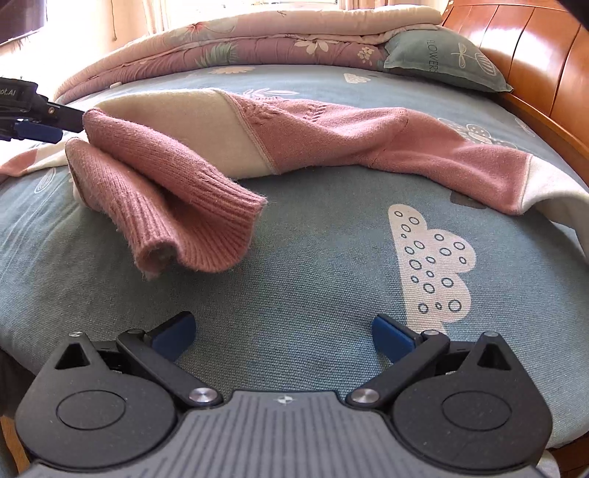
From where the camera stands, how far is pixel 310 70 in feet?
2.15

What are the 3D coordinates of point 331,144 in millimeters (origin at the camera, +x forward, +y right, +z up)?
(226, 41, 95)

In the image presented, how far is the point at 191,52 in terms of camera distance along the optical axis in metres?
0.79

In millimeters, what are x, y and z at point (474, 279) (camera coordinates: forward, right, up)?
(159, 133, -19)

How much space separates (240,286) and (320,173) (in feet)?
0.45

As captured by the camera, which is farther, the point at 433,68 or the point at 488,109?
the point at 433,68

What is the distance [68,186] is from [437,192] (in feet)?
1.42

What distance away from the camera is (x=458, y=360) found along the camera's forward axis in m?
0.08

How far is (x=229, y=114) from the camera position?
0.642 feet

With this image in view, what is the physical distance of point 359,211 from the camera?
0.21 metres

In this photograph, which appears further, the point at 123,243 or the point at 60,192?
the point at 60,192

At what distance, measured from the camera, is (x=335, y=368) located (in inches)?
5.08

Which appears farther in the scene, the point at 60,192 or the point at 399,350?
the point at 60,192

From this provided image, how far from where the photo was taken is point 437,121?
26.6 centimetres

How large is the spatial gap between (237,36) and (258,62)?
0.14 metres

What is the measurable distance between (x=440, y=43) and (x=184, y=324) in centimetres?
96.4

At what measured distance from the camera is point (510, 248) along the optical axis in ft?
0.57
